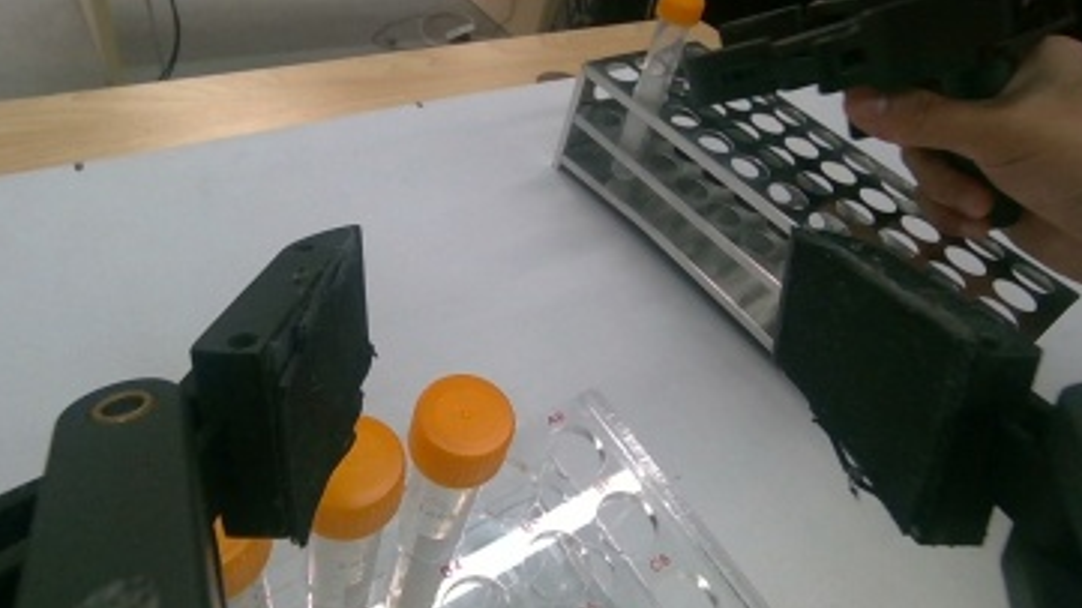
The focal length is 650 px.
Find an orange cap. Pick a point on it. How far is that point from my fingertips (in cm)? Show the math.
Where the fingertips would meet: pixel (564, 272), depth ~ 11.2 cm
Orange cap: pixel (364, 492), depth ~ 11.5 cm
Forward = object depth - fingertip depth = 11.5 - 11.2 = 0.3 cm
Right of the fingertips ~ -3.5 cm
Down from the fingertips ~ 3.9 cm
Straight-line distance = sqrt(forward**2 + right**2 + down**2) = sqrt(0.3**2 + (-3.5)**2 + 3.9**2) = 5.2 cm
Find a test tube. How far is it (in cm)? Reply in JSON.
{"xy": [466, 417], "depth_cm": 13.2}
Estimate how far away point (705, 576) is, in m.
0.169
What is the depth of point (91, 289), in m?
0.279
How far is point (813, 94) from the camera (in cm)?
57.3
